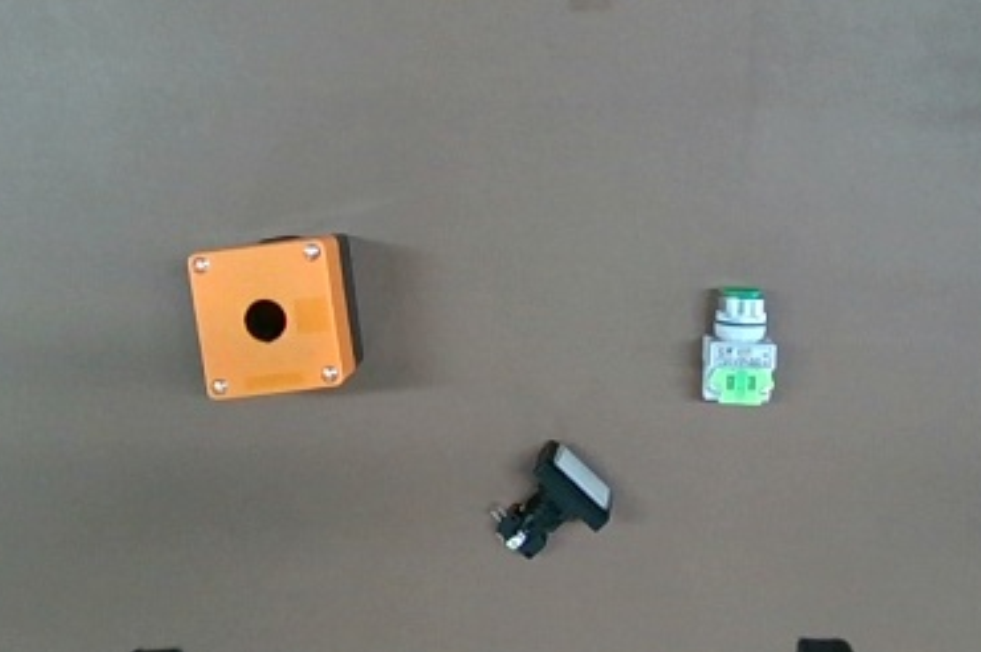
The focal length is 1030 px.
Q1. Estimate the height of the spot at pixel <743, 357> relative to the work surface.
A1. 2.4 cm

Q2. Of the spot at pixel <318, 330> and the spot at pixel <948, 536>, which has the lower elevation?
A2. the spot at pixel <948, 536>

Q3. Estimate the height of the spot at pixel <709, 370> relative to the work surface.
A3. 1.9 cm

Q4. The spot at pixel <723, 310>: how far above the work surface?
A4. 2.2 cm

